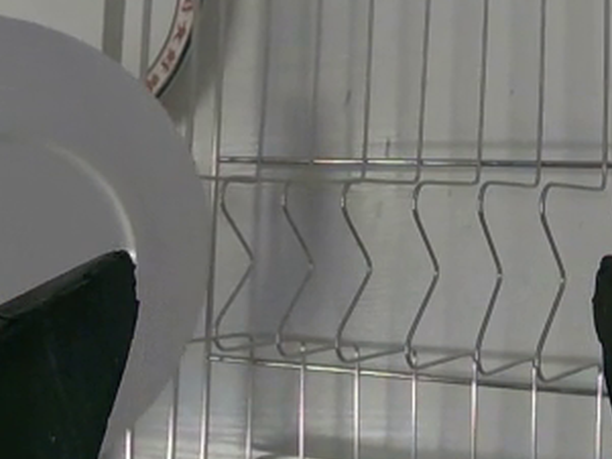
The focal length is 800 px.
<question>Checking: how far is pixel [545, 311] from my camera right now?
(A) 15.5 in
(B) 71.7 in
(C) 33.3 in</question>
<answer>(A)</answer>
<question>Under 8.2 in from the camera, pixel [590, 256]?
(A) No
(B) Yes</question>
<answer>(A)</answer>
<question>Is pixel [549, 334] more than 30 in from where the picture was taken?
(A) Yes
(B) No</question>
<answer>(B)</answer>
<question>Guess how far pixel [462, 100] is from the lens.
(A) 32.0 in
(B) 8.1 in
(C) 16.1 in</question>
<answer>(C)</answer>
